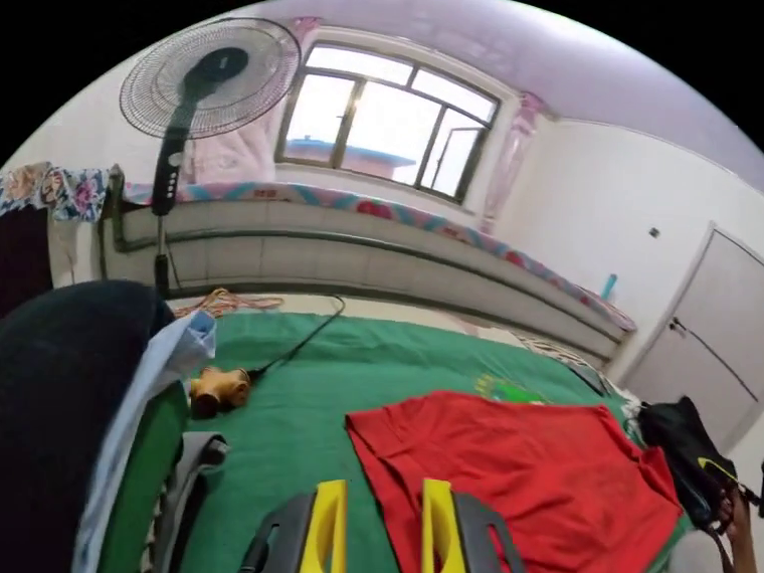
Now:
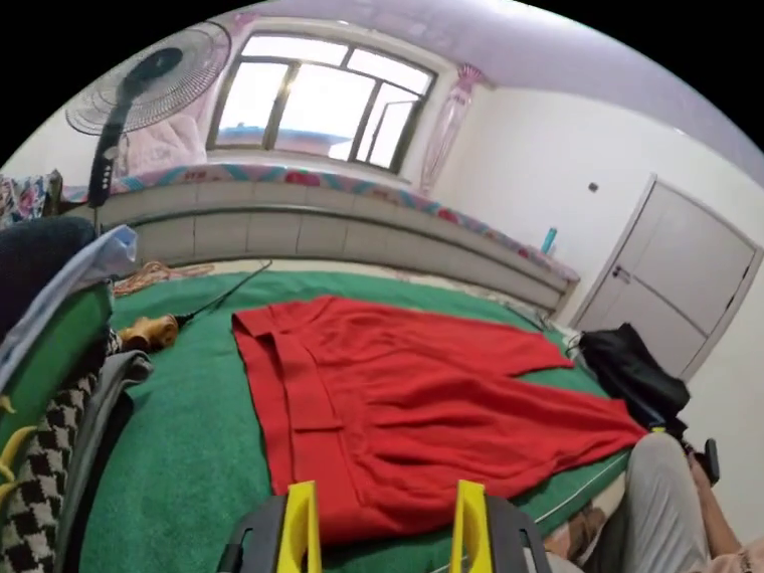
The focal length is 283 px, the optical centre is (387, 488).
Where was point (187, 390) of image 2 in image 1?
[264, 476]
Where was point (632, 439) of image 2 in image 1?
[678, 532]
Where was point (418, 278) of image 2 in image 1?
[485, 330]
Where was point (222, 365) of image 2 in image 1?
[299, 447]
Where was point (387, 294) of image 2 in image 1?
[460, 357]
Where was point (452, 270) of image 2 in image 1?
[515, 316]
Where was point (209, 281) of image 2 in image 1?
[280, 323]
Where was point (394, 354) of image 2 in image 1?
[471, 447]
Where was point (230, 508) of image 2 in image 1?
out of view
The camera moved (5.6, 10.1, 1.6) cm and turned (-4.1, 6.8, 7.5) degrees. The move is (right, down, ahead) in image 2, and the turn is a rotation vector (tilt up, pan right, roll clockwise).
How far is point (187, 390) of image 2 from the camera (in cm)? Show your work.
Match in image 1: (264, 476)
Lens distortion: too large to triangulate
Estimated depth ≈ 27.5 cm
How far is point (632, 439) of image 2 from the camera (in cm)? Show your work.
Match in image 1: (678, 532)
Lens distortion: too large to triangulate
Estimated depth ≈ 53.8 cm
